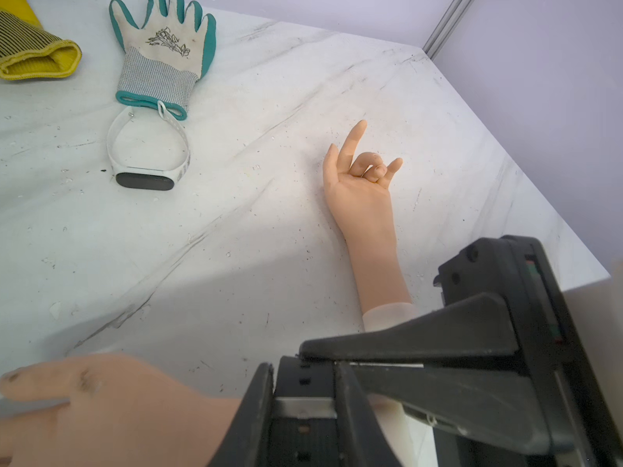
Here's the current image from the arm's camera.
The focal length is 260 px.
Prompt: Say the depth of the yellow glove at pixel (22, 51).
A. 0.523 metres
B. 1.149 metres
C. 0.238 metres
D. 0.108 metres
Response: C.

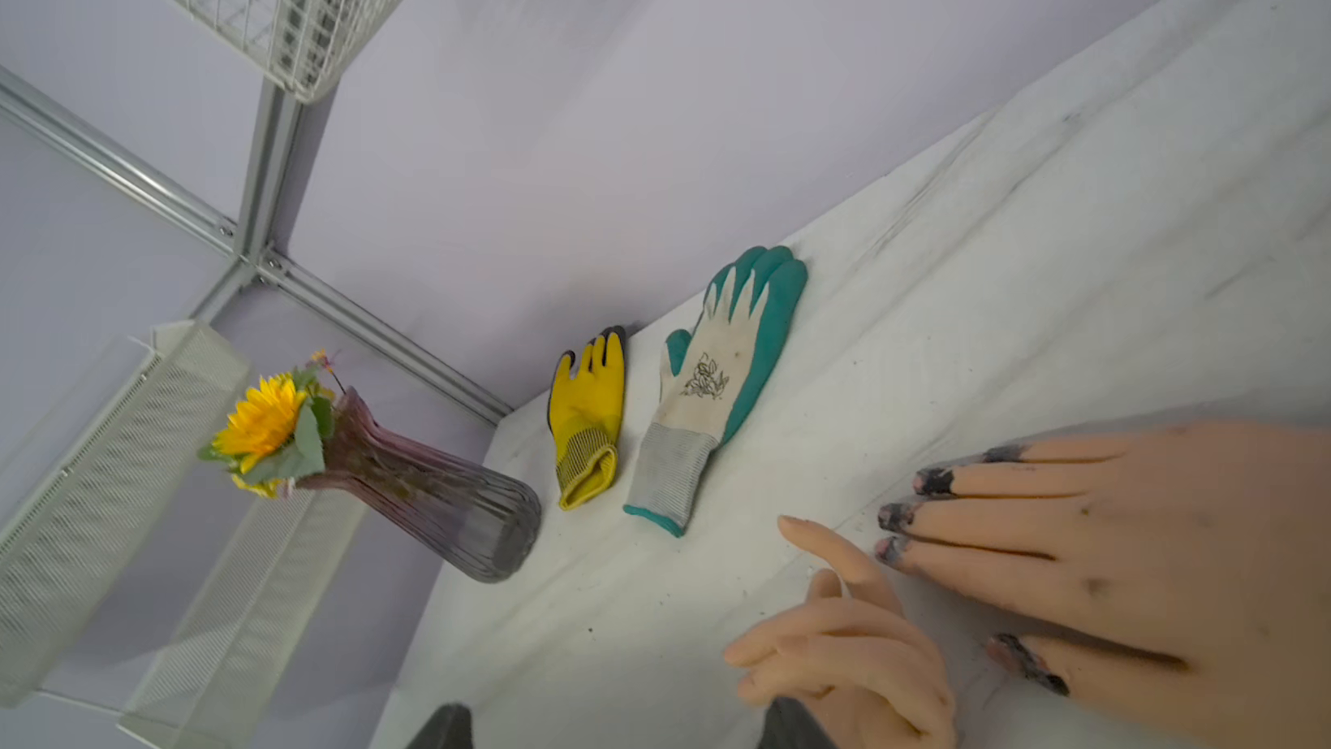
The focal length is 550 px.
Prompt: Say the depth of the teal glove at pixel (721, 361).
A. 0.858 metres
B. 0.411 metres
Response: B.

